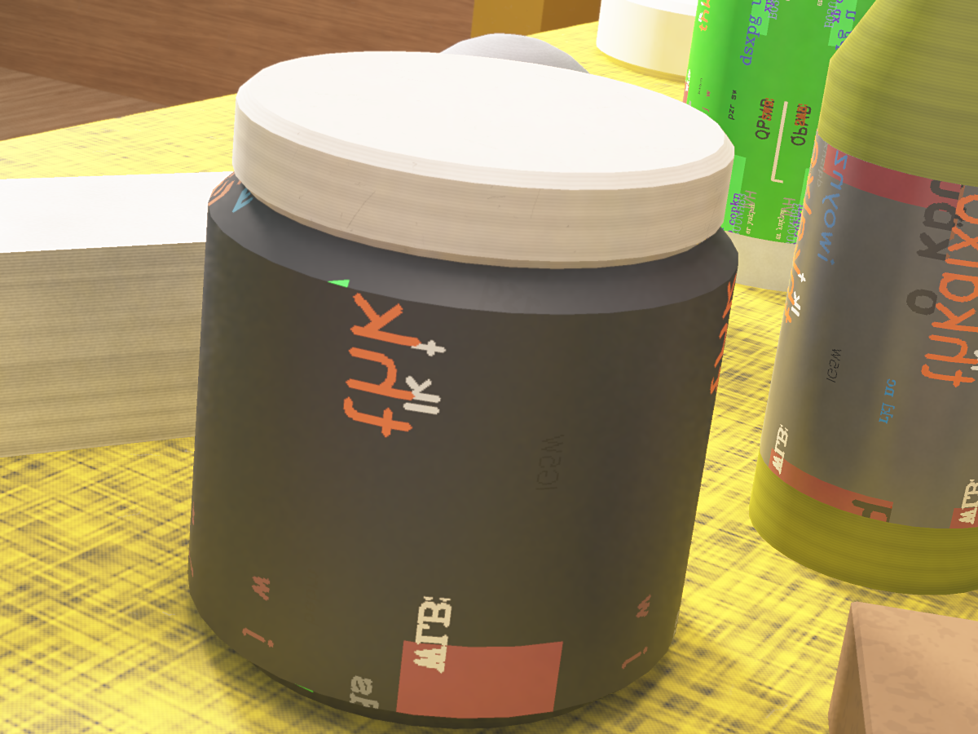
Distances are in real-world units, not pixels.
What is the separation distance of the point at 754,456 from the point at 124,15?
4.008 metres

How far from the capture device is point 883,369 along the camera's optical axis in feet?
1.119

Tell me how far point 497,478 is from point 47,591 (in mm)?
98

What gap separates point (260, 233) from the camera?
0.898ft

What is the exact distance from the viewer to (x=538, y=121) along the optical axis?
0.939ft

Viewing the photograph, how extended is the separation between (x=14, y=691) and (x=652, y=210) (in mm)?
129

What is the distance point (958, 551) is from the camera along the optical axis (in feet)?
1.160

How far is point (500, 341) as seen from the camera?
26.1cm

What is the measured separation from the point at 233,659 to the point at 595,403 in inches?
3.26

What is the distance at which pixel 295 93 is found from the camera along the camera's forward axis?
286mm

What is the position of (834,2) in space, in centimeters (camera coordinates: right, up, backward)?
(9.7, 10.3, -49.9)

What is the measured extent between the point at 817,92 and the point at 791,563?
0.191m

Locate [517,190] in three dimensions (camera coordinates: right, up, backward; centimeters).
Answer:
(0.4, 2.5, -25.6)

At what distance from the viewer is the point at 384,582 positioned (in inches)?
10.87

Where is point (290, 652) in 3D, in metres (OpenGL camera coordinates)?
(-0.032, -0.046, -0.287)

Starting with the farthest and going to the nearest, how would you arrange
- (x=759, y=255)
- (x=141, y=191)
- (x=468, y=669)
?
(x=759, y=255)
(x=141, y=191)
(x=468, y=669)

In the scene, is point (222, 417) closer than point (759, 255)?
Yes

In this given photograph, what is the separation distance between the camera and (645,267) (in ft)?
0.890

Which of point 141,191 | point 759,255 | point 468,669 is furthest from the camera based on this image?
point 759,255

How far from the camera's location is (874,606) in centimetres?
29.8

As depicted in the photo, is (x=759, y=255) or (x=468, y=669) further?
(x=759, y=255)

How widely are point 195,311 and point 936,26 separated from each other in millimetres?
161

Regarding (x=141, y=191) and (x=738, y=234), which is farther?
(x=738, y=234)
